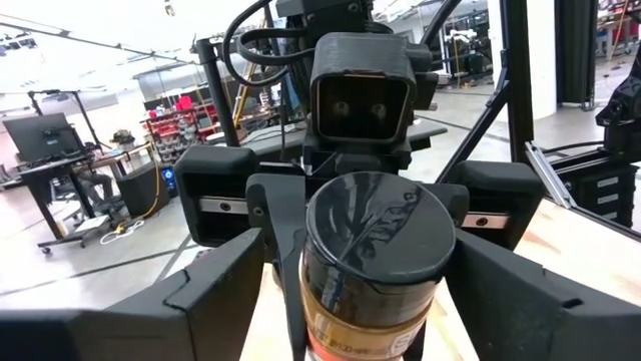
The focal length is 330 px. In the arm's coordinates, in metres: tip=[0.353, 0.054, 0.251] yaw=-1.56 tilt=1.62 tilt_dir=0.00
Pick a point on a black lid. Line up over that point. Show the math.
Black lid: at (376, 236)
Going straight down, the gripper lands at: (353, 240)
Gap right in the picture ≈ 0.007 m
Gap up in the picture ≈ -0.018 m
Picture right, in the arm's axes = (cos(yaw), sin(yaw)) = (cos(-1.56), sin(-1.56)) = (0.011, -1.000)
Picture up, in the arm's axes = (-sin(yaw), cos(yaw)) = (1.000, 0.011)
Move = gap right * picture right + gap up * picture up = 0.007 * (0.011, -1.000) + (-0.018) * (1.000, 0.011) = (-0.018, -0.007) m
Target = tip + move = (0.353, 0.054) + (-0.018, -0.007) = (0.335, 0.047) m
Length of the move = sqrt((-0.018)^2 + (-0.007)^2) = 0.019 m
Already lined up (within 0.02 m)? 0.019 < 0.02, so yes
